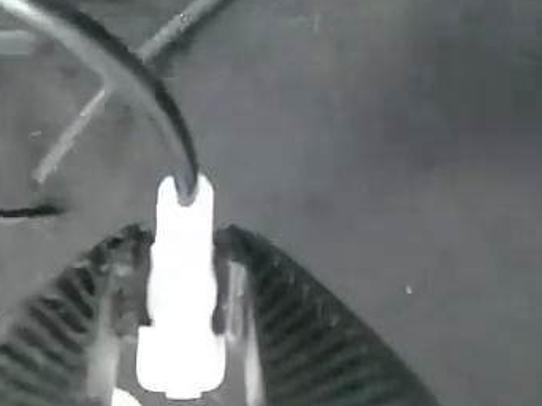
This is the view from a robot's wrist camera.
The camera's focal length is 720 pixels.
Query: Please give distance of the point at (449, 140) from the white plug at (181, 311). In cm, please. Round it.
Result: 6
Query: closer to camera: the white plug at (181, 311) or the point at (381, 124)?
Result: white plug at (181, 311)
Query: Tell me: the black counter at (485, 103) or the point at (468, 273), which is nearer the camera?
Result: black counter at (485, 103)
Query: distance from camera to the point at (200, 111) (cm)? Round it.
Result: 15
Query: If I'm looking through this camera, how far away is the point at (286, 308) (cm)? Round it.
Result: 11
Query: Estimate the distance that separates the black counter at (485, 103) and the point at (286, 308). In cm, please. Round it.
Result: 6
